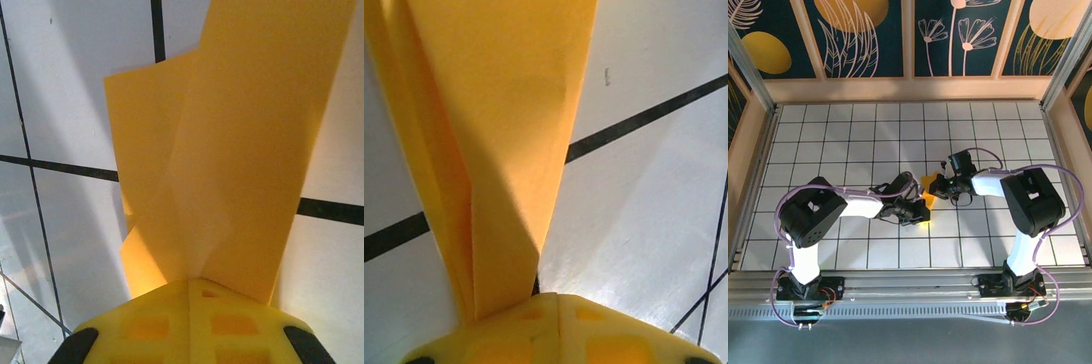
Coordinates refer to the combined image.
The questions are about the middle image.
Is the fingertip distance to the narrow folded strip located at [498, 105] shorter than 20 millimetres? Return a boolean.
false
